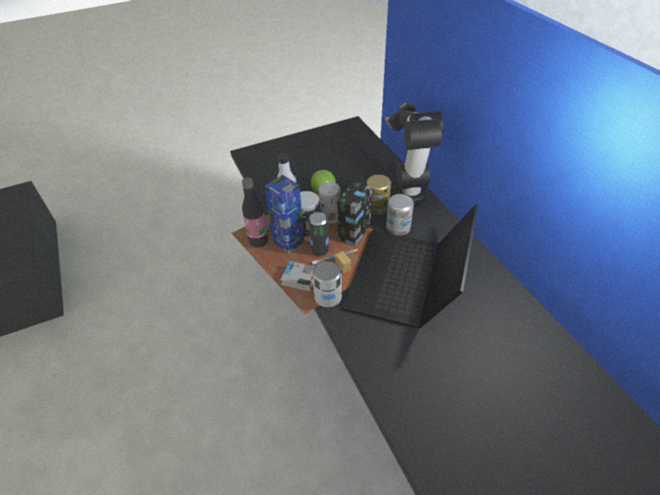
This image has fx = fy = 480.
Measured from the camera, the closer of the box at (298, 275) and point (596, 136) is point (596, 136).
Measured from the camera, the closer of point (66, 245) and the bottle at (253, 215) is the bottle at (253, 215).
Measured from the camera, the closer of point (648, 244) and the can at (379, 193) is point (648, 244).
